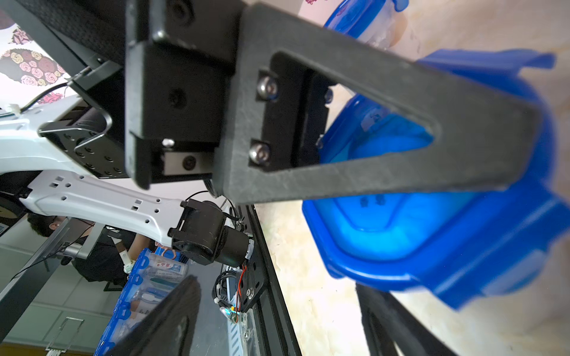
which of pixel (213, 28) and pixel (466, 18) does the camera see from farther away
Pixel (466, 18) is more distant.
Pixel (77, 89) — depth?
That's 13 cm.
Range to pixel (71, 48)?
Maybe 12 cm.
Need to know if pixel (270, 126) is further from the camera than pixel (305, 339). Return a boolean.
false
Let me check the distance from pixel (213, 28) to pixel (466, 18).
Approximately 36 cm.
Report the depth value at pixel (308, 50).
It's roughly 6 cm from the lens.
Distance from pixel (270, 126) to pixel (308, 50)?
Around 3 cm.
